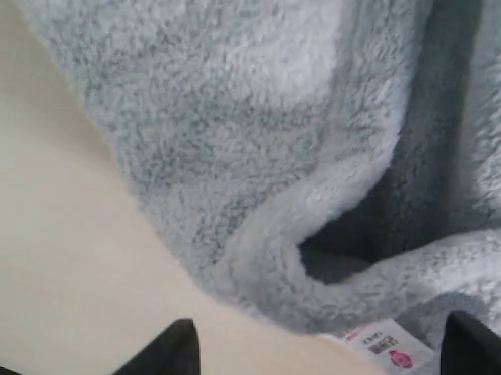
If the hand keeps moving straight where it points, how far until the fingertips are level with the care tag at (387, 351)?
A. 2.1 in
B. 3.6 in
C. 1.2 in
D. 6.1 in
A
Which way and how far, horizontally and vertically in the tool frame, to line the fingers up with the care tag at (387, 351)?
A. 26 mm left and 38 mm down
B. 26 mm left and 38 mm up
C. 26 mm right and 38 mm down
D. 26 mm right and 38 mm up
C
